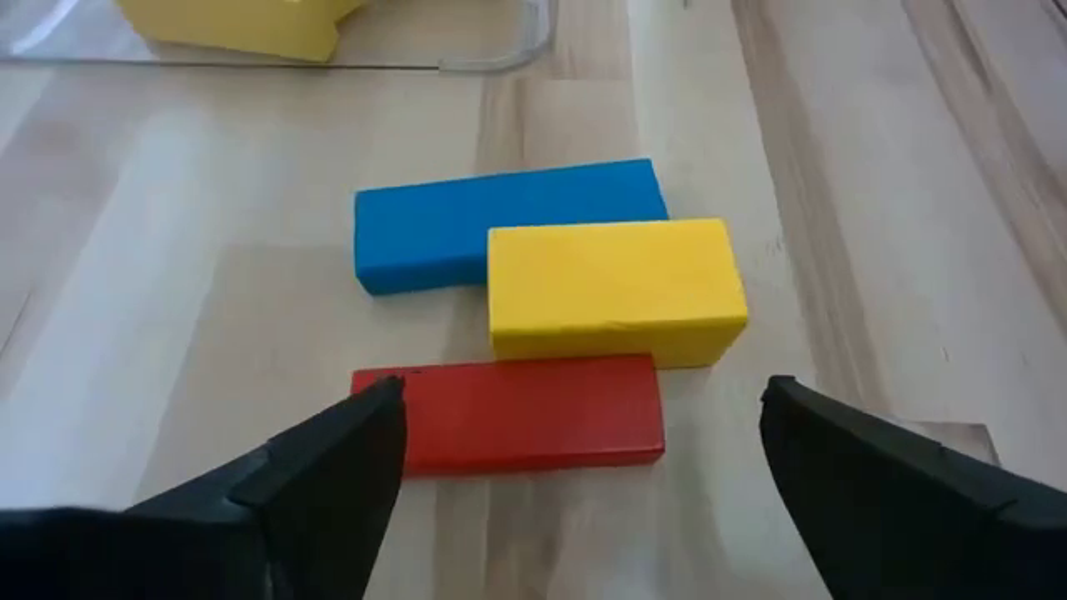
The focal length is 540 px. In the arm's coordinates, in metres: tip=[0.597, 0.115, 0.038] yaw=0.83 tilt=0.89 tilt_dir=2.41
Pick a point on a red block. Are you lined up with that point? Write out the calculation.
Red block: pixel (517, 415)
Spot straight below the gripper: (582, 433)
Offset right in the image ≈ -0.015 m
Offset up in the image ≈ 0.005 m
Image right, in the arm's axes = (cos(yaw), sin(yaw)) = (cos(0.83), sin(0.83)) = (0.675, 0.738)
Image up, in the arm's axes = (-sin(yaw), cos(yaw)) = (-0.738, 0.675)
Move = offset right × image right + offset up × image up = -0.015 × (0.675, 0.738) + 0.005 × (-0.738, 0.675) = (-0.014, -0.008) m
Target = tip + move = (0.597, 0.115) + (-0.014, -0.008) = (0.583, 0.107) m
Distance to move = √((-0.014)² + (-0.008)²) = 0.016 m
Lined up (within 0.02 m)? 0.016 < 0.02, so yes
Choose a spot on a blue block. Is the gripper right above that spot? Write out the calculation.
Blue block: pixel (424, 224)
Spot straight below the gripper: (582, 433)
Offset right in the image ≈ -0.043 m
Offset up in the image ≈ 0.060 m
Image right, in the arm's axes = (cos(yaw), sin(yaw)) = (cos(0.83), sin(0.83)) = (0.675, 0.738)
Image up, in the arm's axes = (-sin(yaw), cos(yaw)) = (-0.738, 0.675)
Move = offset right × image right + offset up × image up = -0.043 × (0.675, 0.738) + 0.060 × (-0.738, 0.675) = (-0.073, 0.009) m
Target = tip + move = (0.597, 0.115) + (-0.073, 0.009) = (0.524, 0.124) m
Distance to move = √((-0.073)² + 0.009²) = 0.074 m
Lined up (within 0.02 m)? 0.074 ≥ 0.02, so no
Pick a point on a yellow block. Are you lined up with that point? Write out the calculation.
Yellow block: pixel (617, 289)
Spot straight below the gripper: (582, 433)
Offset right in the image ≈ 0.009 m
Offset up in the image ≈ 0.030 m
Image right, in the arm's axes = (cos(yaw), sin(yaw)) = (cos(0.83), sin(0.83)) = (0.675, 0.738)
Image up, in the arm's axes = (-sin(yaw), cos(yaw)) = (-0.738, 0.675)
Move = offset right × image right + offset up × image up = 0.009 × (0.675, 0.738) + 0.030 × (-0.738, 0.675) = (-0.016, 0.027) m
Target = tip + move = (0.597, 0.115) + (-0.016, 0.027) = (0.581, 0.142) m
Distance to move = √((-0.016)² + 0.027²) = 0.031 m
Lined up (within 0.02 m)? 0.031 ≥ 0.02, so no
